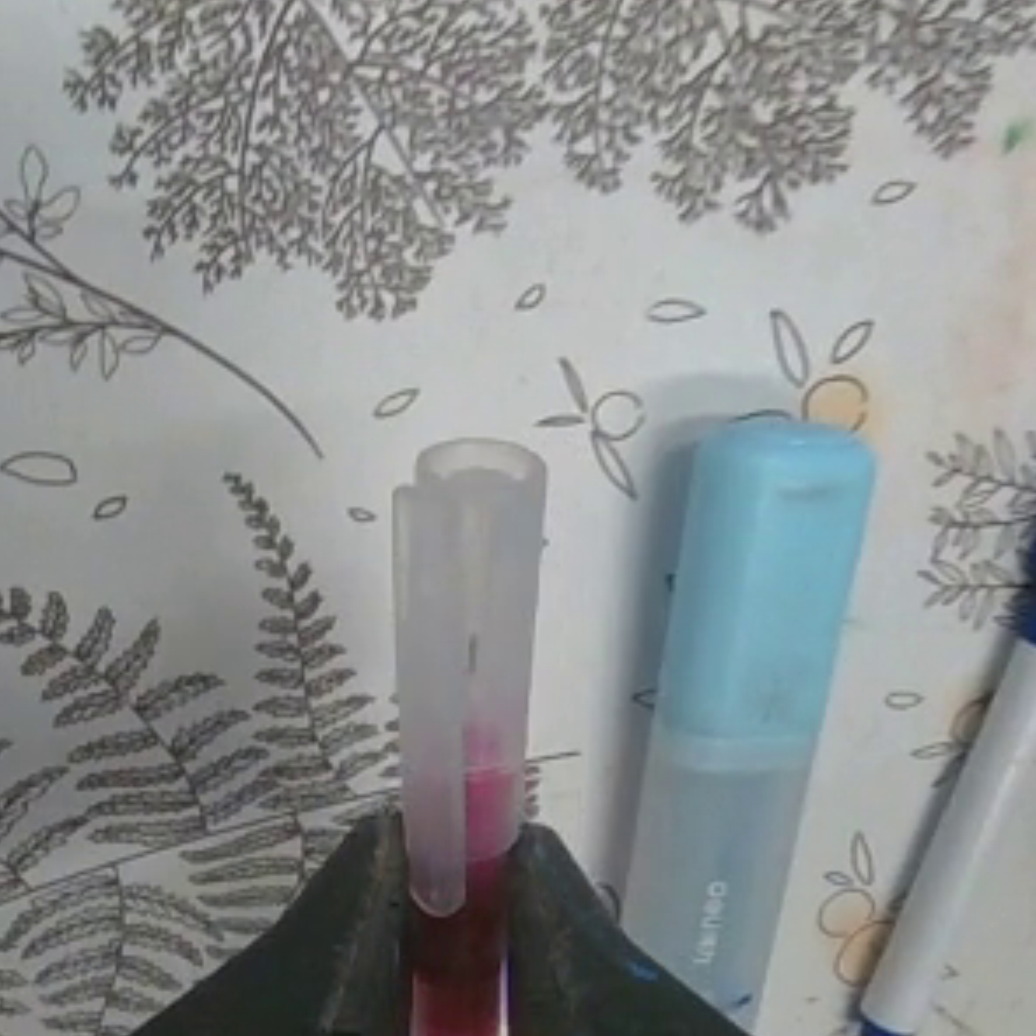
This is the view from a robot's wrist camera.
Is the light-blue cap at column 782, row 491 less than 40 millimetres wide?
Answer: Yes
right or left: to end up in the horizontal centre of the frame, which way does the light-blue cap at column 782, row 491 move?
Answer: Left
